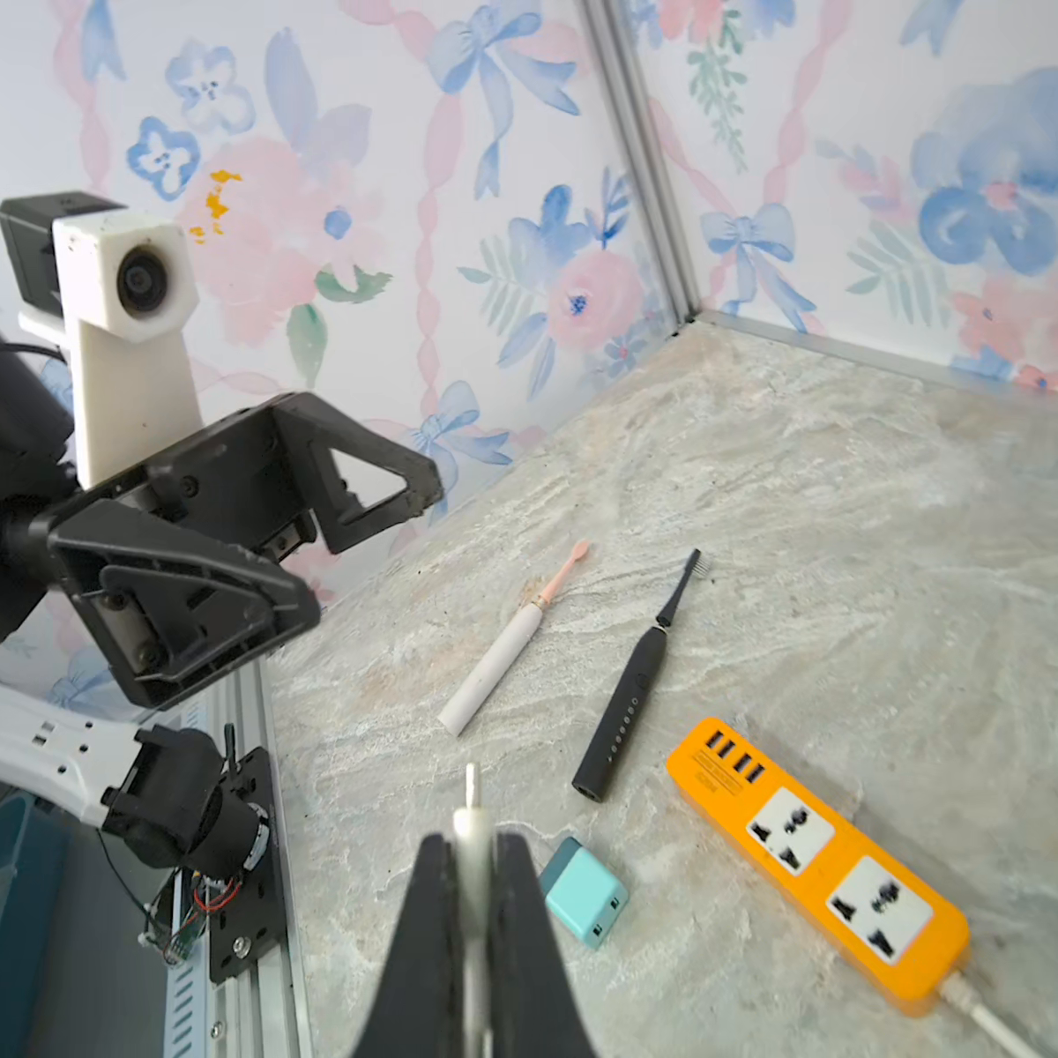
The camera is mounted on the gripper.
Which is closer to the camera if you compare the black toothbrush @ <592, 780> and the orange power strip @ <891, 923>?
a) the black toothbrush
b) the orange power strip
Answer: b
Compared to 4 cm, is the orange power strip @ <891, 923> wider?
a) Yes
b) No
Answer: a
